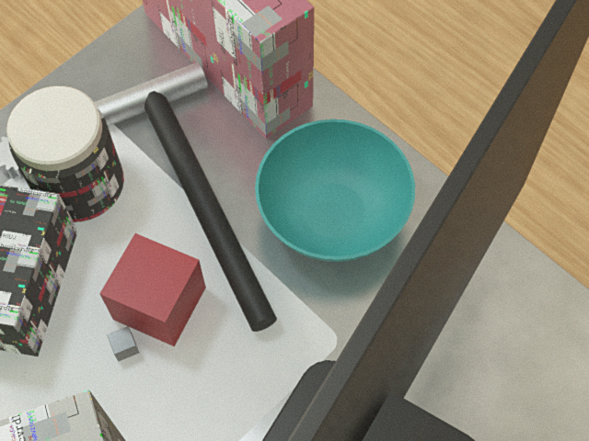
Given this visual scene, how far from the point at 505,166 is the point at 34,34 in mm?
1409

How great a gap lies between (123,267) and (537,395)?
1.215 ft

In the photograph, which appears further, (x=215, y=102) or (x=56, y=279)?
(x=215, y=102)

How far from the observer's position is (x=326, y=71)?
169.5 cm

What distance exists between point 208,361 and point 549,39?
0.501 meters

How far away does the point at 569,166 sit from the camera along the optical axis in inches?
63.02

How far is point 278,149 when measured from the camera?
0.863m

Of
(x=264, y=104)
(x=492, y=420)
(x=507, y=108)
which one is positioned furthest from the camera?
(x=264, y=104)

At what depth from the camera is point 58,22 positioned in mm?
1751

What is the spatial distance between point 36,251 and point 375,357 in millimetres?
481

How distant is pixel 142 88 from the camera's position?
0.917 meters

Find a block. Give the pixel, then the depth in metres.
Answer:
(122, 344), 0.805 metres

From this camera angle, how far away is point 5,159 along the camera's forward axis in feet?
2.923

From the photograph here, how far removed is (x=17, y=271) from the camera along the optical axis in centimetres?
77.5

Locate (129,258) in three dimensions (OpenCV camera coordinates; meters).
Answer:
(-0.140, 0.032, 0.795)

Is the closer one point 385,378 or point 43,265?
point 385,378

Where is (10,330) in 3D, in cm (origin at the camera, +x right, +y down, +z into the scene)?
(-23.2, 9.0, 76.3)

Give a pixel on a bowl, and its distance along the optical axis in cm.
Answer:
(335, 189), 89.0 cm

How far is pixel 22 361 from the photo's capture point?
0.820m
